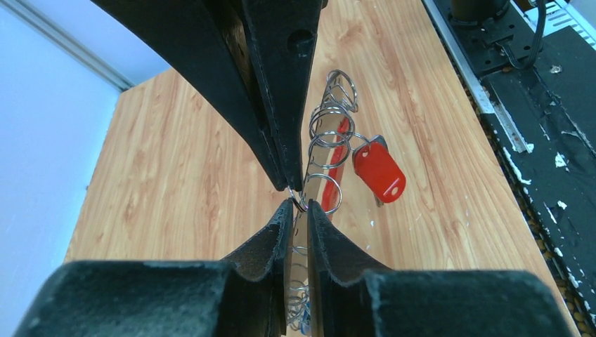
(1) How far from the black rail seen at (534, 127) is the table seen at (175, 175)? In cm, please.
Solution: 50.5 centimeters
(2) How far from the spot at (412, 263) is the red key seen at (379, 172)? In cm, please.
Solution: 16.0 centimeters
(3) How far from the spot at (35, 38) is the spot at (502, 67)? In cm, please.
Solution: 86.6 centimeters
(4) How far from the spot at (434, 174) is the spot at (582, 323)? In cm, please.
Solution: 16.5 centimeters
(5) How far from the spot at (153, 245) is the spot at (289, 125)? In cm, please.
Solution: 44.0 centimeters
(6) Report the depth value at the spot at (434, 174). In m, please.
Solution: 0.327 meters
